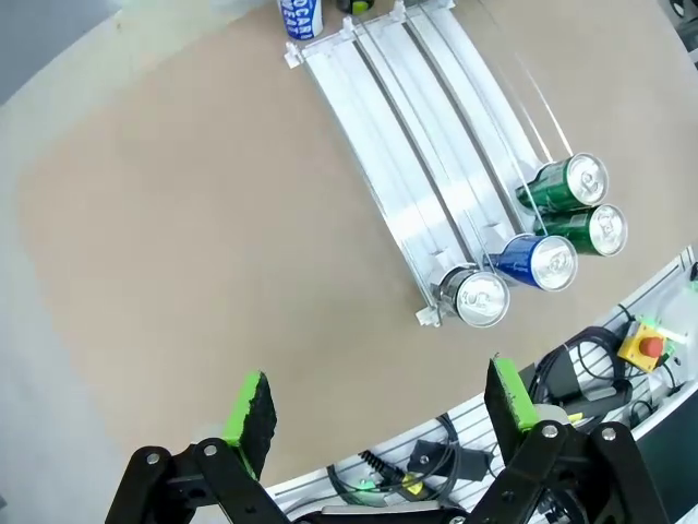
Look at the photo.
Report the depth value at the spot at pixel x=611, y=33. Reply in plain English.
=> About 45.7 cm from the camera.
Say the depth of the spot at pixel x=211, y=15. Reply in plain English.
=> About 45.1 cm from the camera.
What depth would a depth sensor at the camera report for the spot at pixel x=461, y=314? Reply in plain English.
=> Its depth is about 34.9 cm.
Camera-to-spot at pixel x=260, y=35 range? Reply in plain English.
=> Approximately 45.1 cm.
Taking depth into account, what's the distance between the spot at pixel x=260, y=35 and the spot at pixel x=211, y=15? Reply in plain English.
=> Looks like 8.8 cm.
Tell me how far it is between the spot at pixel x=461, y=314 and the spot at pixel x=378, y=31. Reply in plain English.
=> About 36.7 cm, straight-line.
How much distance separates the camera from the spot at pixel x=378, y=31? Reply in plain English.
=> Somewhere near 44.8 cm.
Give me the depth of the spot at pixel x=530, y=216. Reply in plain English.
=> I'd say 45.9 cm.
